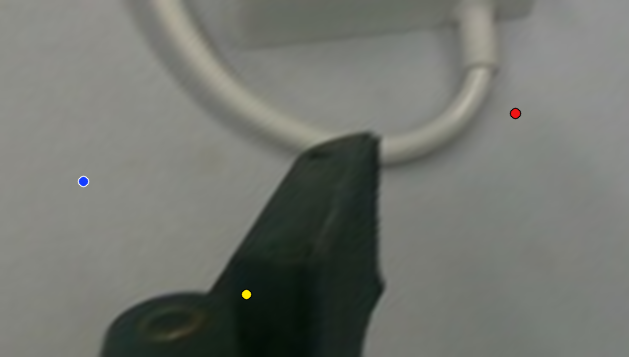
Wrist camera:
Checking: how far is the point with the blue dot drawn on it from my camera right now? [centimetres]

19.0

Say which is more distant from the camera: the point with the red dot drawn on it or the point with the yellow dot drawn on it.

point with the red dot drawn on it

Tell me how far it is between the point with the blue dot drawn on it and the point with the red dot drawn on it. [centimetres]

11.1

